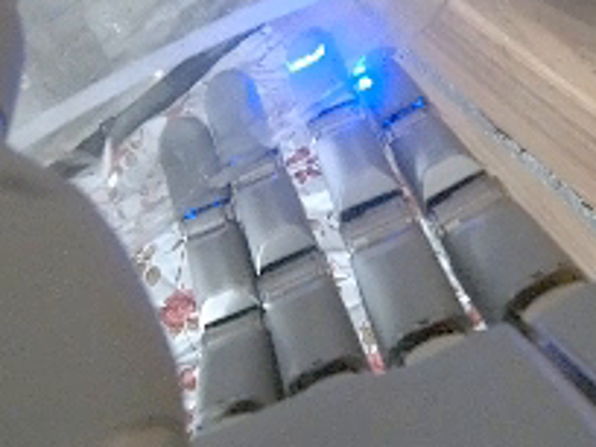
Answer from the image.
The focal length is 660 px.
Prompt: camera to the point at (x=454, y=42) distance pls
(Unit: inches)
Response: Approximately 12.2 inches.

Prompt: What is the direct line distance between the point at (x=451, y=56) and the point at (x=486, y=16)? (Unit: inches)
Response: Approximately 2.6 inches.

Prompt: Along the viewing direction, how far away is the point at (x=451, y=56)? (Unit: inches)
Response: Approximately 12.8 inches.

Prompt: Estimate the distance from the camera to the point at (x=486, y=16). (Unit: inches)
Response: Approximately 10.2 inches.

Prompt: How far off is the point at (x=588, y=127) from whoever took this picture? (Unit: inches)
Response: Approximately 9.5 inches.

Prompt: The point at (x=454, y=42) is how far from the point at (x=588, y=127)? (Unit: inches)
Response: Approximately 3.5 inches.

